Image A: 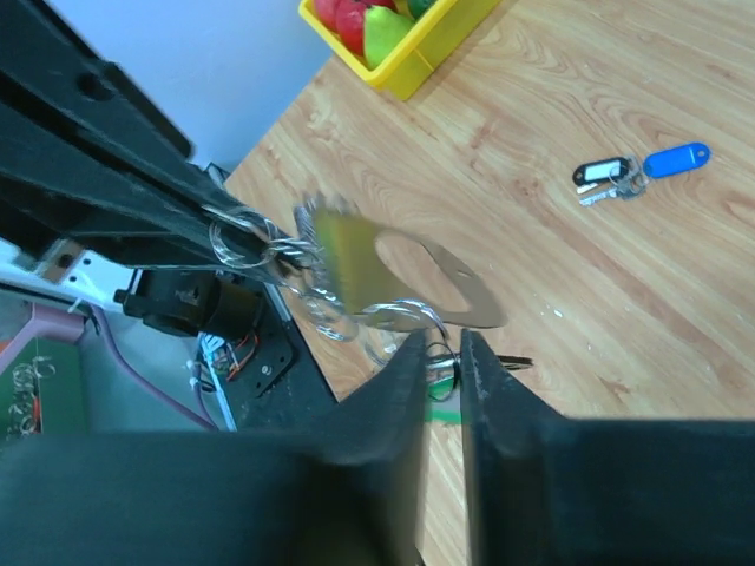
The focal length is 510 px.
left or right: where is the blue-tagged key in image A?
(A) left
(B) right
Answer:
B
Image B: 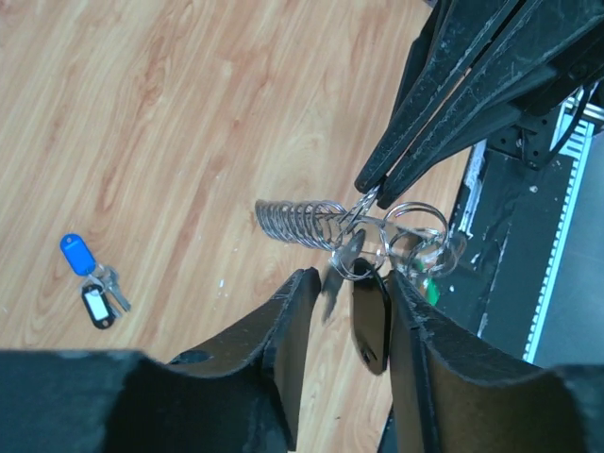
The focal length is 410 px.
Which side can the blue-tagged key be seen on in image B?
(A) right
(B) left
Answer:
B
